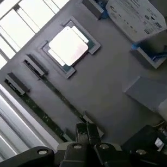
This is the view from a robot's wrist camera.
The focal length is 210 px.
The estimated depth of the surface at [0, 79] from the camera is 296mm.
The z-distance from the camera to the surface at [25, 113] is 308mm.
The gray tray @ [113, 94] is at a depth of 301mm.
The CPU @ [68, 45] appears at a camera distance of 279mm.
